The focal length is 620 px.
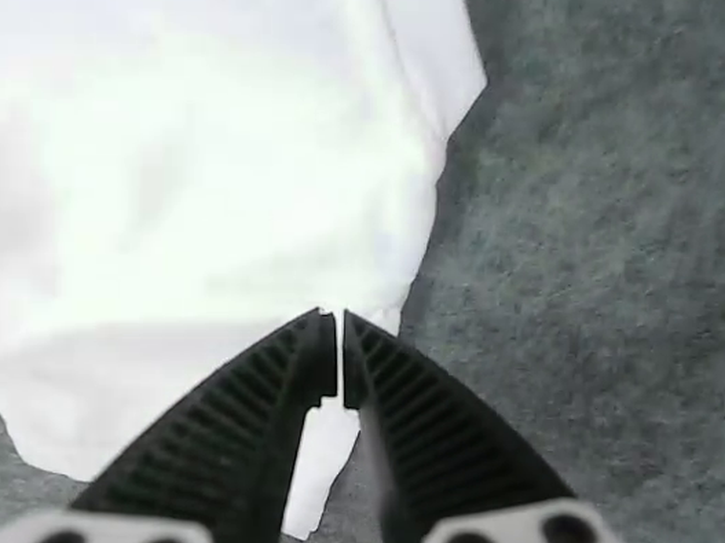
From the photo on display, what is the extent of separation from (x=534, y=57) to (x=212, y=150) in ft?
0.29

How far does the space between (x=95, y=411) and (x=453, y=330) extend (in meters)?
0.12

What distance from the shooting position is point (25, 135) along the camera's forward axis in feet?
0.57

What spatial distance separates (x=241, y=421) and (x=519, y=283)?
0.11 meters

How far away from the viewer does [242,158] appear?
17.3cm

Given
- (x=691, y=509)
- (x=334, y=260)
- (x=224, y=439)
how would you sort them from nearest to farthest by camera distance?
1. (x=224, y=439)
2. (x=334, y=260)
3. (x=691, y=509)

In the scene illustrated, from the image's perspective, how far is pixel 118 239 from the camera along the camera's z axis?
0.19m

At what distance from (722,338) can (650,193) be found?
0.183 feet

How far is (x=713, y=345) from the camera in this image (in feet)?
0.63

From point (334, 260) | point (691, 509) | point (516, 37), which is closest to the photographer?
point (516, 37)

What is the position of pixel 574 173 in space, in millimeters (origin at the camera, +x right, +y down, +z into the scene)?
(58, -27, 171)

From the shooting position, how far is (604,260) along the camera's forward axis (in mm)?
181

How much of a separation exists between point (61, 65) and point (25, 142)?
25 mm

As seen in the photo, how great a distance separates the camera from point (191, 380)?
210 mm

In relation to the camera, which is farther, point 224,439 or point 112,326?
point 112,326

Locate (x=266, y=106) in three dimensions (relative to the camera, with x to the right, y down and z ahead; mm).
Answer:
(-26, -44, 166)

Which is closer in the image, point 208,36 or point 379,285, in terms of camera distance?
point 208,36

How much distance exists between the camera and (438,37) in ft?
0.51

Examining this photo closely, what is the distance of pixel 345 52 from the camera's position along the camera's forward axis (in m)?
0.16

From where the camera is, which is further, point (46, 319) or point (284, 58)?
point (46, 319)

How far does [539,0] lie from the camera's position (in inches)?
5.99

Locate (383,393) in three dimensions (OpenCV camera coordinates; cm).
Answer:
(0.4, 2.1, 10.7)

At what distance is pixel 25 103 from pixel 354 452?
0.488 ft
